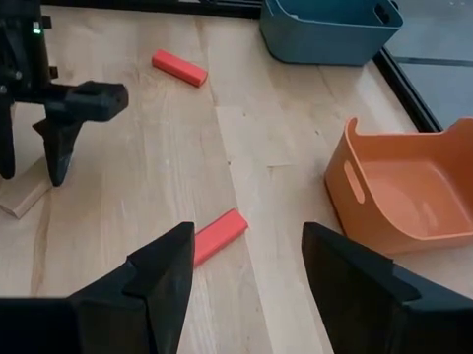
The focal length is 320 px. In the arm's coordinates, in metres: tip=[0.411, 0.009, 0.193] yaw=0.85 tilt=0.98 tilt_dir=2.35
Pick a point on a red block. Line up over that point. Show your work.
Red block: pixel (166, 60)
Where the gripper would land: (206, 333)
Offset right in the image ~ -0.070 m
Offset up in the image ~ 0.328 m
Image right, in the arm's axes = (cos(yaw), sin(yaw)) = (cos(0.85), sin(0.85)) = (0.660, 0.751)
Image up, in the arm's axes = (-sin(yaw), cos(yaw)) = (-0.751, 0.660)
Move = offset right * image right + offset up * image up = -0.070 * (0.660, 0.751) + 0.328 * (-0.751, 0.660) = (-0.293, 0.164) m
Target = tip + move = (0.411, 0.009) + (-0.293, 0.164) = (0.118, 0.173) m
Distance to move = sqrt((-0.293)**2 + 0.164**2) = 0.336 m
Lined up before moving (within 0.02 m)? 0.336 >= 0.02, so no
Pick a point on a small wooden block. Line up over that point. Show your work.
Small wooden block: pixel (30, 186)
Where the gripper would land: (206, 333)
Offset right in the image ~ -0.179 m
Offset up in the image ~ 0.122 m
Image right, in the arm's axes = (cos(yaw), sin(yaw)) = (cos(0.85), sin(0.85)) = (0.660, 0.751)
Image up, in the arm's axes = (-sin(yaw), cos(yaw)) = (-0.751, 0.660)
Move = offset right * image right + offset up * image up = -0.179 * (0.660, 0.751) + 0.122 * (-0.751, 0.660) = (-0.210, -0.054) m
Target = tip + move = (0.411, 0.009) + (-0.210, -0.054) = (0.201, -0.045) m
Distance to move = sqrt((-0.210)**2 + (-0.054)**2) = 0.217 m
Lined up before moving (within 0.02 m)? 0.217 >= 0.02, so no
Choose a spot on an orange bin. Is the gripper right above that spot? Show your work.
Orange bin: pixel (433, 190)
Where the gripper would land: (206, 333)
Offset right in the image ~ 0.284 m
Offset up in the image ~ 0.175 m
Image right, in the arm's axes = (cos(yaw), sin(yaw)) = (cos(0.85), sin(0.85)) = (0.660, 0.751)
Image up, in the arm's axes = (-sin(yaw), cos(yaw)) = (-0.751, 0.660)
Move = offset right * image right + offset up * image up = 0.284 * (0.660, 0.751) + 0.175 * (-0.751, 0.660) = (0.056, 0.329) m
Target = tip + move = (0.411, 0.009) + (0.056, 0.329) = (0.467, 0.338) m
Distance to move = sqrt(0.056**2 + 0.329**2) = 0.334 m
Lined up (within 0.02 m)? 0.334 >= 0.02, so no
